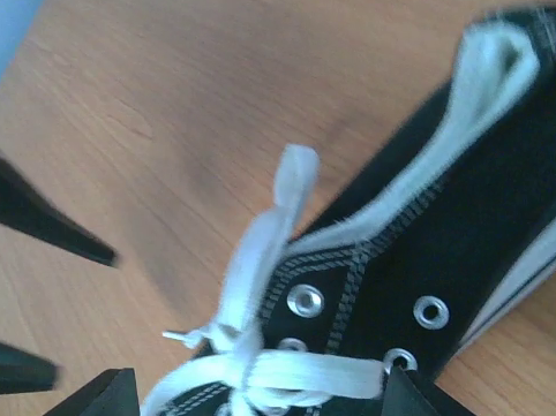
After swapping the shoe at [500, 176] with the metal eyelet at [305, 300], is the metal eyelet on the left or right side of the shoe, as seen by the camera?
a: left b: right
b
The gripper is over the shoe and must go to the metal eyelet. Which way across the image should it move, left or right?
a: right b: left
b
